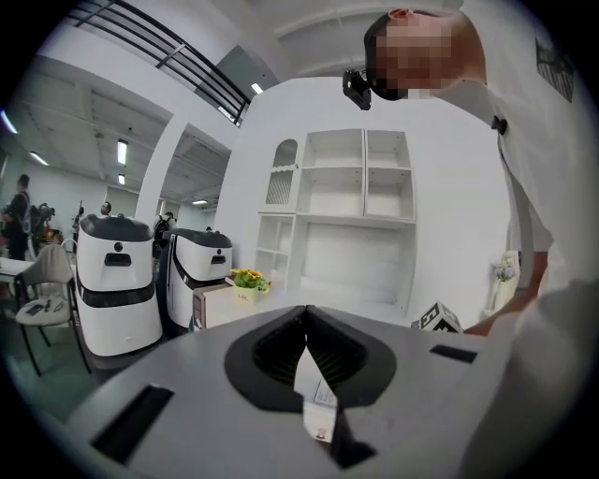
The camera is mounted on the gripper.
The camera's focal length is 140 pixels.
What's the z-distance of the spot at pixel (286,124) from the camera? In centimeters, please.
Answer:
143.4 cm
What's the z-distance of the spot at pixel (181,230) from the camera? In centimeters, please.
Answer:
104.2 cm
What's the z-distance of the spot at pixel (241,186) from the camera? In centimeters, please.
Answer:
162.3 cm
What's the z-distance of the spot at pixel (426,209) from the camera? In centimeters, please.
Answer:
81.9 cm
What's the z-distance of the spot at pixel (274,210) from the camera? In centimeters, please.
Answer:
92.8 cm
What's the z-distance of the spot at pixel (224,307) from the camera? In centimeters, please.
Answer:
57.1 cm
